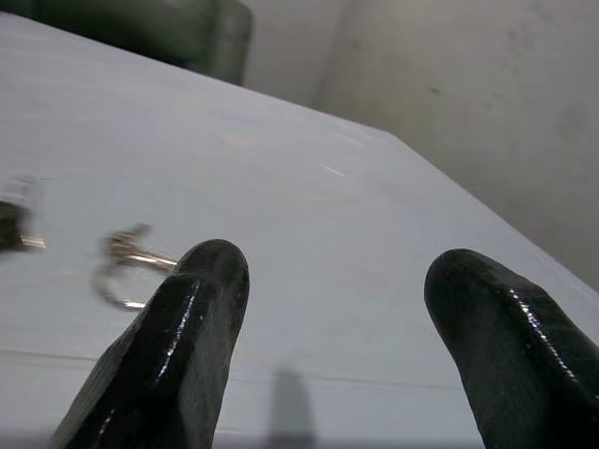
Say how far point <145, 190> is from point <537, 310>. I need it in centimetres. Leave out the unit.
28.3
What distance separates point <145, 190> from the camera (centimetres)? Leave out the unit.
30.5
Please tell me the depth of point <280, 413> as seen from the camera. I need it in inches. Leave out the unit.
6.7
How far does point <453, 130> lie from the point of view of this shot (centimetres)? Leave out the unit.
91.3
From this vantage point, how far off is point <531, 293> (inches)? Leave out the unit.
2.9
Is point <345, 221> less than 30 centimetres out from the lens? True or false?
False
